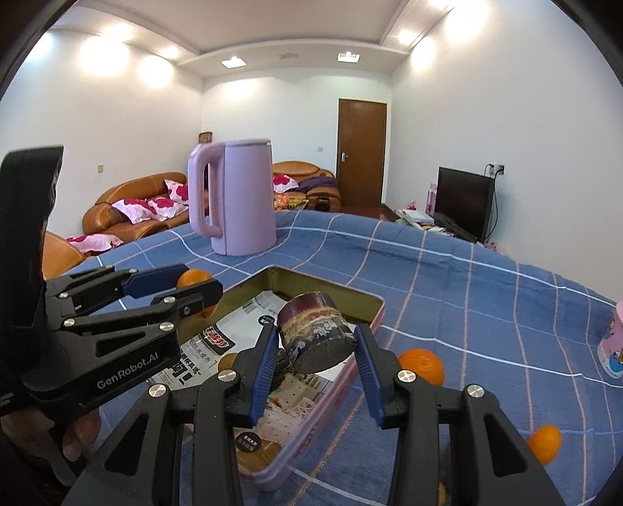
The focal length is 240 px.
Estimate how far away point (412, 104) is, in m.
2.518
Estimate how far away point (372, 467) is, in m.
0.118
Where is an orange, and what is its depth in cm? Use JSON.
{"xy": [420, 361], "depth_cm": 17.0}
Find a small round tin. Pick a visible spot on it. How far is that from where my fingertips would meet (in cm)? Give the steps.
Where the fingertips would meet: pixel (316, 334), depth ≈ 12.9 cm
Small round tin: pixel (316, 336), depth ≈ 10.0 cm
Ahead = object depth − fingertip depth = 10.0 − 12.9 = -2.9 cm
Right of the fingertips ≈ 0.0 cm
Down from the fingertips ≈ -0.7 cm
Distance = √(ahead² + right² + down²) = √((-2.9)² + 0.0² + (-0.7)²) = 3.0 cm
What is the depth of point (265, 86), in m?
3.349
